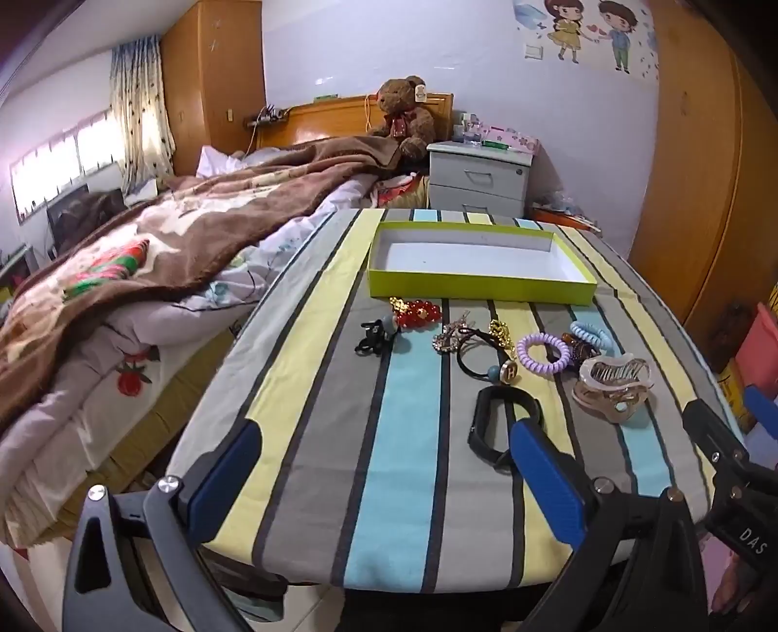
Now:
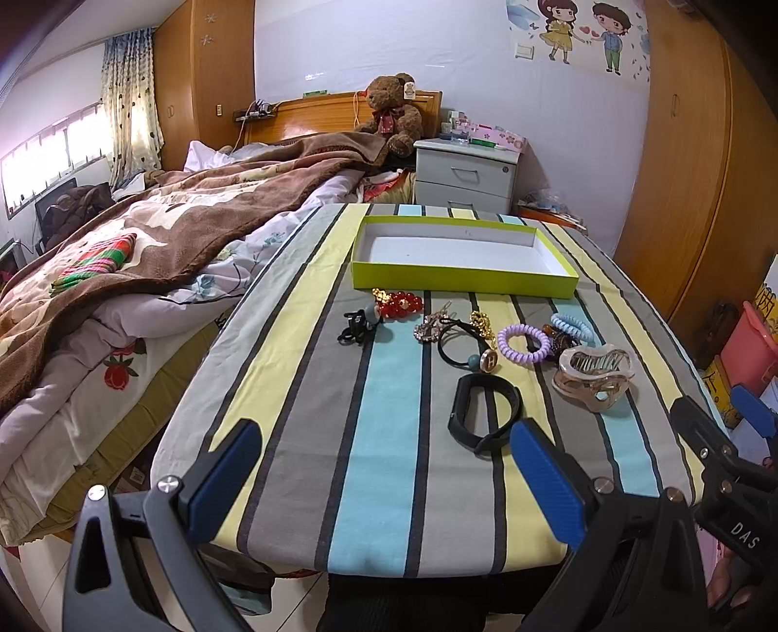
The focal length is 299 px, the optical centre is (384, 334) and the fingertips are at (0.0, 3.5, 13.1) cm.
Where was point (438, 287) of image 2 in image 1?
[456, 294]
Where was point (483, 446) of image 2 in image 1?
[503, 461]
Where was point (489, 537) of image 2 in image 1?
[507, 553]
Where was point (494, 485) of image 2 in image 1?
[513, 501]
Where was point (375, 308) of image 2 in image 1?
[392, 318]
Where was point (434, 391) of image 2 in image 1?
[453, 404]
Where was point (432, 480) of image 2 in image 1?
[451, 495]
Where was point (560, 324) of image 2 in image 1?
[580, 332]
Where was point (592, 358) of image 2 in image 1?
[612, 367]
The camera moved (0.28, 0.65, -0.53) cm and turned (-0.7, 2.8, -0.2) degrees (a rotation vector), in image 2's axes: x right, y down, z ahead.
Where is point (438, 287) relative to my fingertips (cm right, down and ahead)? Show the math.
In image 1: (456, 294)
Lens distortion: small
Corrected for the turn = (456, 294) rotated by (0.7, -2.8, 0.2) degrees = (441, 291)
Disparity in y = 291 − 287 = 4 px, too small to triangulate
Depth ≈ 33.2 cm
Right of the camera = (x − centre x) × depth ÷ focal length = (438 − 384) × 33.2 ÷ 299 = 6.0 cm
Down from the camera = (y − centre y) × depth ÷ focal length = (287 − 334) × 33.2 ÷ 299 = -5.2 cm
From the fingertips = (right, down, depth) − fingertips = (6.0, -5.2, 33.2) − (0.0, 3.5, 13.1) = (6.0, -8.7, 20.1) cm
Between the fingers? no
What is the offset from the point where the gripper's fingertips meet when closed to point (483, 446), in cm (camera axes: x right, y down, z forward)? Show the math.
In image 1: (503, 461)
Lens distortion: too large to triangulate
Depth ≈ 18.3 cm
Right of the camera ≈ 6.6 cm
Down from the camera ≈ 7.5 cm
From the fingertips = (right, down, depth) − fingertips = (6.6, 7.5, 18.3) − (0.0, 3.5, 13.1) = (6.6, 4.0, 5.2) cm
Between the fingers? no
